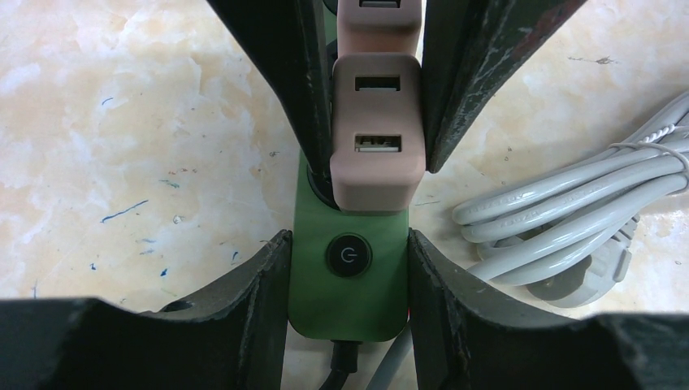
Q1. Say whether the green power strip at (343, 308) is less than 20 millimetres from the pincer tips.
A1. no

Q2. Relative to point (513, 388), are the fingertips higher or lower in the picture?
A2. higher

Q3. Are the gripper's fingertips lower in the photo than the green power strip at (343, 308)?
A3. no

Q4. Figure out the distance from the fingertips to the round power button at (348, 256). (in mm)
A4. about 20 millimetres

